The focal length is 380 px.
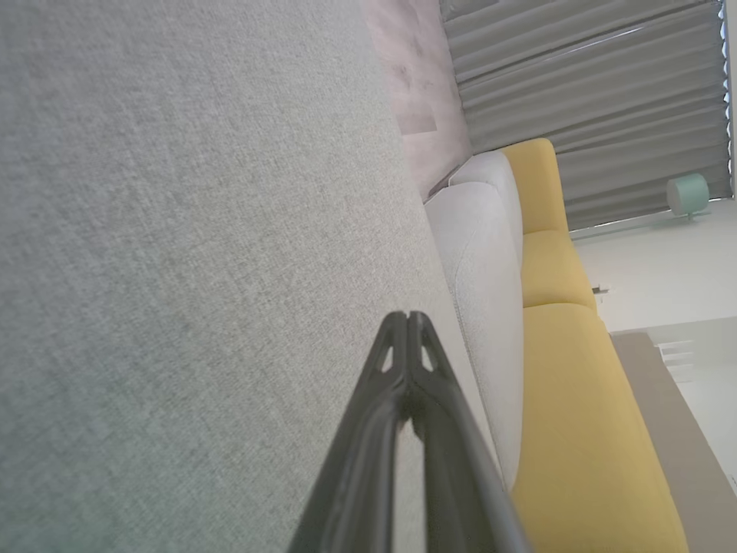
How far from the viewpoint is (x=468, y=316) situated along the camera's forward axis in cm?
65.6

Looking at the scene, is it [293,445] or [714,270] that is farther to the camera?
[714,270]

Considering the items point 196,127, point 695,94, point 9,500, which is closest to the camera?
point 9,500

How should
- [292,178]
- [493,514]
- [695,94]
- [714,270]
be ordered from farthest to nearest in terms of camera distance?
[695,94]
[714,270]
[292,178]
[493,514]

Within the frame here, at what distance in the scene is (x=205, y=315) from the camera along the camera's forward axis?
13.6 cm

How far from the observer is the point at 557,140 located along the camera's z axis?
315.8 centimetres

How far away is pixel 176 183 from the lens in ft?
0.448

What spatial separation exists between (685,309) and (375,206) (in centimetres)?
215.8

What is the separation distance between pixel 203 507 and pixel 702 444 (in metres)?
1.517

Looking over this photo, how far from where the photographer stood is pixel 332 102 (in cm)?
24.7

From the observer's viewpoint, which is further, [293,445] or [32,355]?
[293,445]

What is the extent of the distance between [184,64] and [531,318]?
5.391 ft

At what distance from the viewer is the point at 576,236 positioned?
126.55 inches

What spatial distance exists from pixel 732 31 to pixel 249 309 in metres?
3.960

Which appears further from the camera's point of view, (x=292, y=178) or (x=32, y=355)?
(x=292, y=178)

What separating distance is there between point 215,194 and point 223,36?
0.076m

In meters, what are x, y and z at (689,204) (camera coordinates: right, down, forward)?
(2.350, -0.536, 2.531)

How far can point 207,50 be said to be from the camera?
0.528ft

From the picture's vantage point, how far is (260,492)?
141mm

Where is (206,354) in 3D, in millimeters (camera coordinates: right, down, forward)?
(-56, 27, 134)

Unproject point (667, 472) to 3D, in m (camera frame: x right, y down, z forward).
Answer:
(0.901, 0.594, 1.007)

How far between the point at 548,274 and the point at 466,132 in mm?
1938

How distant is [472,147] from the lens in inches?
134.59
